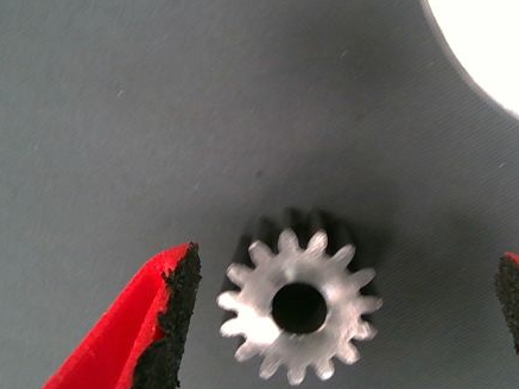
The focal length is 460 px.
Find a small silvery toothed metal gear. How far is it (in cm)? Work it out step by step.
Position in the image: (307, 281)
Endpoints: (284, 231), (310, 366)
Span in the image = √((310 - 284)² + (366 - 231)²) = 137 px
Actual span ≈ 3.6 cm
Distance from the camera = focal length · actual span / span in the image = 460 · 3.6 / 137 = 12.1 cm
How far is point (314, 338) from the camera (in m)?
0.12
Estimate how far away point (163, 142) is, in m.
0.13
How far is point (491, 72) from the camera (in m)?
0.13
